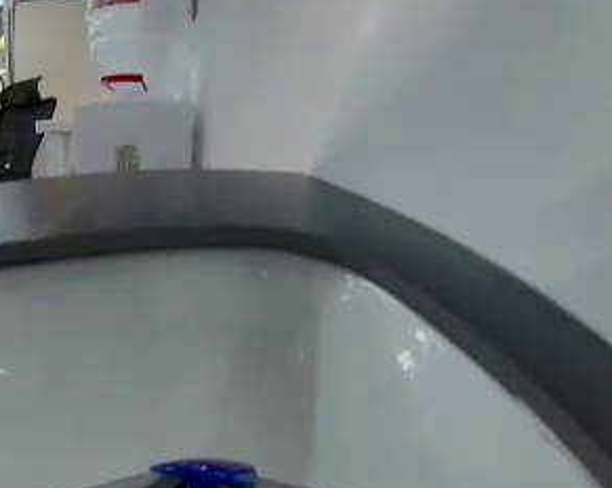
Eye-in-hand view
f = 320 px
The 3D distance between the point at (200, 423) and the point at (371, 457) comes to 9 cm.
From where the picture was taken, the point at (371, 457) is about 14 cm away.
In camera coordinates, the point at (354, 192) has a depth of 34 cm.
